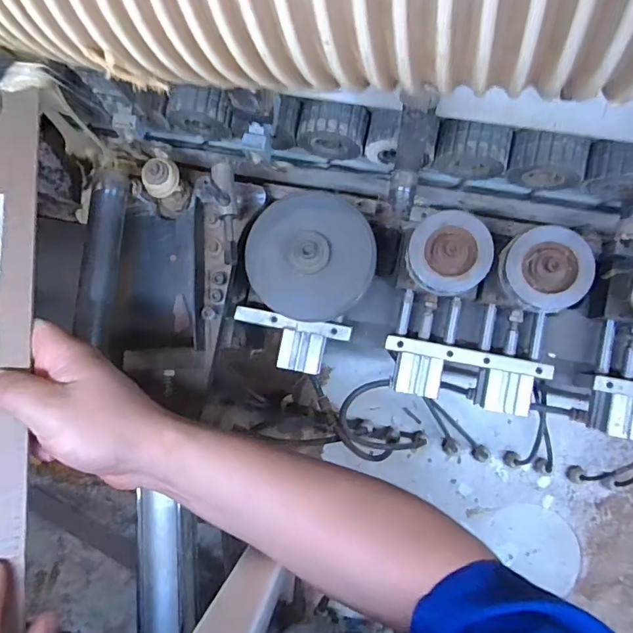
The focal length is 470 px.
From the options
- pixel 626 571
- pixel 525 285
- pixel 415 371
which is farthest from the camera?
pixel 626 571

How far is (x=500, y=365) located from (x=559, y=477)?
27.4 centimetres

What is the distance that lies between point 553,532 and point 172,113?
68.5 cm

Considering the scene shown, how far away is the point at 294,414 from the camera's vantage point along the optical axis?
26.00 inches

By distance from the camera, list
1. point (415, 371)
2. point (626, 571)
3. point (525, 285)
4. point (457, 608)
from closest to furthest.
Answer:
1. point (457, 608)
2. point (525, 285)
3. point (415, 371)
4. point (626, 571)

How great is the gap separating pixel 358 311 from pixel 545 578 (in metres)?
0.447

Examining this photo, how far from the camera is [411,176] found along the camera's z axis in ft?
1.345

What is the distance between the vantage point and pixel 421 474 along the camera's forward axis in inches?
25.67

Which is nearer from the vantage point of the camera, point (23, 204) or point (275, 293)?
point (23, 204)

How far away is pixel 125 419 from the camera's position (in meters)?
0.297

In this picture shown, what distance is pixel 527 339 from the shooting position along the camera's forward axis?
49.3 cm

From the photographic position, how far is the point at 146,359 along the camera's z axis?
43.4cm

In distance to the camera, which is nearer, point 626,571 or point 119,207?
point 119,207

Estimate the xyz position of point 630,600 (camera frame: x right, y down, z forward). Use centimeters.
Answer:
(41.6, 37.7, 62.0)

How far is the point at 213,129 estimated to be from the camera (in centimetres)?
43.9

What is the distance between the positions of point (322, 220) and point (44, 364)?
25.0 cm

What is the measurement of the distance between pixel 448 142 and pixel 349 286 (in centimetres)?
14.8

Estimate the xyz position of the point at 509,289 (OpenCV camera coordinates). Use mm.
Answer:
(175, -24, 423)

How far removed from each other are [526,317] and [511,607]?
29.1cm

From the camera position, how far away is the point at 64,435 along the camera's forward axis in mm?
276

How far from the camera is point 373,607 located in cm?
31.8

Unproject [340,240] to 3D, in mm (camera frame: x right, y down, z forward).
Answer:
(22, -70, 428)
